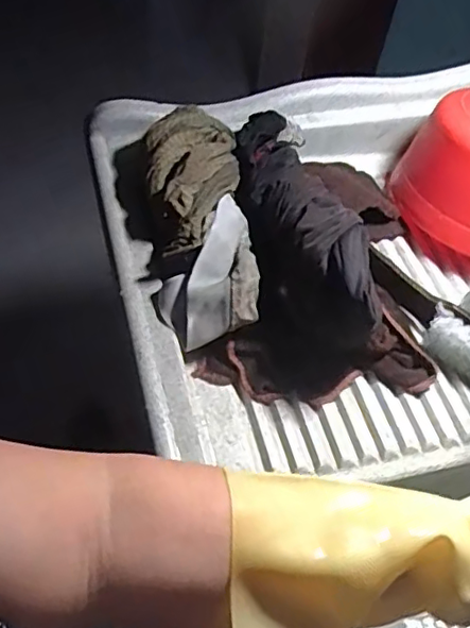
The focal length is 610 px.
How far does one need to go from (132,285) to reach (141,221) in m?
0.063

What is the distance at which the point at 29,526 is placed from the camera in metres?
0.273

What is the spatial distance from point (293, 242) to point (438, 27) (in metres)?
1.233

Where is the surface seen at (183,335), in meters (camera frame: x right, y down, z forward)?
(-0.040, 0.016, 0.473)

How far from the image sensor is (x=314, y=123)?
64.2cm

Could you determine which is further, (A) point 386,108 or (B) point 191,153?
(A) point 386,108

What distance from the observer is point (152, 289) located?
0.490 meters

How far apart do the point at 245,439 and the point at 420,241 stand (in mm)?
299

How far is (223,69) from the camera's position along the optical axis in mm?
1757

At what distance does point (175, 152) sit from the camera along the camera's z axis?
1.743 feet

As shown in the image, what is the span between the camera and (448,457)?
0.487 m

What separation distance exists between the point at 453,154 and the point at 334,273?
0.623 ft

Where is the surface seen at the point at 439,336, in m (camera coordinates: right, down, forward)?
(0.171, 0.018, 0.519)

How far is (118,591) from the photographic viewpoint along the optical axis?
1.014 ft

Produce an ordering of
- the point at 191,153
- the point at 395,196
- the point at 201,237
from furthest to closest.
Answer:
the point at 395,196, the point at 191,153, the point at 201,237

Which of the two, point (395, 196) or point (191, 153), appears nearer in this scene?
point (191, 153)

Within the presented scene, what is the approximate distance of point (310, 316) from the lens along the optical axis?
0.473 m

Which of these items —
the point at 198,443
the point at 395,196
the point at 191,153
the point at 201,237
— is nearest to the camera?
the point at 198,443

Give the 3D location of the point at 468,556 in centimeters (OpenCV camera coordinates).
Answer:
(13.0, 13.5, 34.9)

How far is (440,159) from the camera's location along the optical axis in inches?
22.13

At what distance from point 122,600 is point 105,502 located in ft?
0.167

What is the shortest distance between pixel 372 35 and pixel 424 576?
152.9cm

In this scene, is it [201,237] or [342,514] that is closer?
[342,514]
